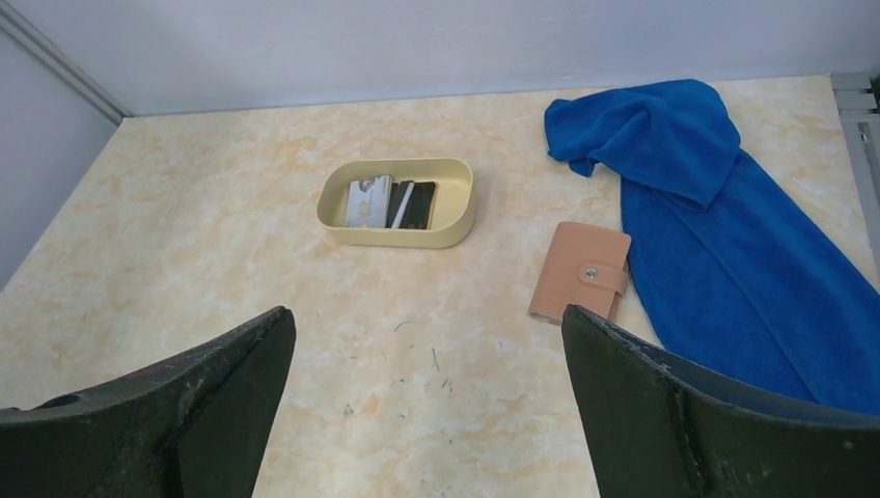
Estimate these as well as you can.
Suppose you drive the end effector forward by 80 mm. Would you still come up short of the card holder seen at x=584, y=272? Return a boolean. true
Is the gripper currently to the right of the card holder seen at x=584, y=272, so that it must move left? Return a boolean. false
